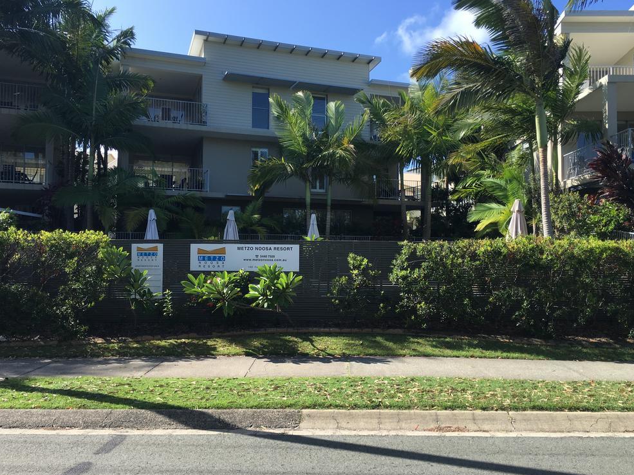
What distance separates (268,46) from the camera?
21.4 m

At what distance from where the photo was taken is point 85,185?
17.4m

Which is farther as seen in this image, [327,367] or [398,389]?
[327,367]

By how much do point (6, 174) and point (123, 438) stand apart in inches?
718

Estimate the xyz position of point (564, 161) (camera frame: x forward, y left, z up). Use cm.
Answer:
(1817, -950, 291)

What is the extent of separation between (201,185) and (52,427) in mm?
16099

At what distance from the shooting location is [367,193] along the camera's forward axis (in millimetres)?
19613

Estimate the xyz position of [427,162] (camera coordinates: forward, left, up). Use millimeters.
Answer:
(18788, -4394, 2977)

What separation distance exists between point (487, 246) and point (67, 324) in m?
8.24

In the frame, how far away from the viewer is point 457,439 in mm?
4910

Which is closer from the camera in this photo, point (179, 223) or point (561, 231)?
point (561, 231)

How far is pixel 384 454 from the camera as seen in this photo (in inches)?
179

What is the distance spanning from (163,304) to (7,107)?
1400 cm

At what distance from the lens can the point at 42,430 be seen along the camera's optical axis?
5150 millimetres

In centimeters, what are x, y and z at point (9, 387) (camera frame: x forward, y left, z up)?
(635, 411, -200)

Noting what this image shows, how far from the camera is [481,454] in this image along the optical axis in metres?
4.52

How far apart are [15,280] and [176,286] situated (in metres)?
3.02

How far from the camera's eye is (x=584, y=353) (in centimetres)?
836

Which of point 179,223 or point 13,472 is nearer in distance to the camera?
point 13,472

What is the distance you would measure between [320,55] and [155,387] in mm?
19044

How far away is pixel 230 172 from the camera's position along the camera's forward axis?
2123cm

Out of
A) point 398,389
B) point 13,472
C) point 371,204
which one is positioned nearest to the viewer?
point 13,472

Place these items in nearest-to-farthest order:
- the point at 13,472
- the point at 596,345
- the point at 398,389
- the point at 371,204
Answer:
1. the point at 13,472
2. the point at 398,389
3. the point at 596,345
4. the point at 371,204
